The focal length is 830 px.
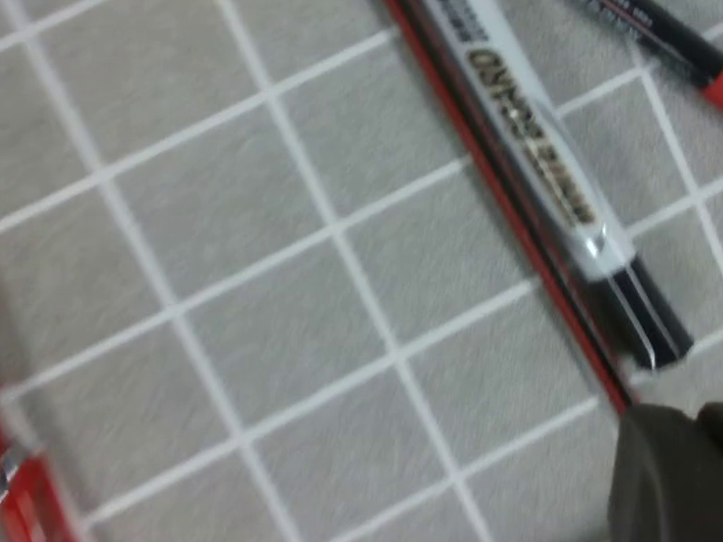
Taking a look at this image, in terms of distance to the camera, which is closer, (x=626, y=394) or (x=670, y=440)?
(x=670, y=440)

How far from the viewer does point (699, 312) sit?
0.785ft

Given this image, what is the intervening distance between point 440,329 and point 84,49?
11.9 centimetres

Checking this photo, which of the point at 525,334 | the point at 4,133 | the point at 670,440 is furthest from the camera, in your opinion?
the point at 525,334

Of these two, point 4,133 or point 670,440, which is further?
point 4,133

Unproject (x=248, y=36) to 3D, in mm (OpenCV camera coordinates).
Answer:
(-30, -62, 220)

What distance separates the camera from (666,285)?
0.780 ft

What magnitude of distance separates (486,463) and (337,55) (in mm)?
121

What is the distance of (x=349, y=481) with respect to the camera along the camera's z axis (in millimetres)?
230

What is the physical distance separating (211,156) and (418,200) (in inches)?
2.23

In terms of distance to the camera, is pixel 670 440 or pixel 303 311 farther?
pixel 303 311

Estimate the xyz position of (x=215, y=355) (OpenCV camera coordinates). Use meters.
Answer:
(-0.039, 0.023, 0.224)

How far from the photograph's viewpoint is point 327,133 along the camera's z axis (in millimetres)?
224

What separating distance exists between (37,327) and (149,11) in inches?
3.42

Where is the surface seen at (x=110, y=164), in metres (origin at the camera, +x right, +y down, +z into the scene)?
(-0.065, -0.027, 0.217)

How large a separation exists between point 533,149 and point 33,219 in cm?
13.1

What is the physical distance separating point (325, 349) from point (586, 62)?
10.7 centimetres

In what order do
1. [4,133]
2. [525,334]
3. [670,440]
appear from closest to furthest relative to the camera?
[670,440] → [4,133] → [525,334]

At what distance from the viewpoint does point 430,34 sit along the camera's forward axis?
8.75 inches

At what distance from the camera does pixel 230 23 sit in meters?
0.220

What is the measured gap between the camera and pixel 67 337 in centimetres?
21.9

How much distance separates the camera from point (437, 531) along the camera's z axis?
0.770 feet

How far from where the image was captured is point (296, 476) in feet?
0.749
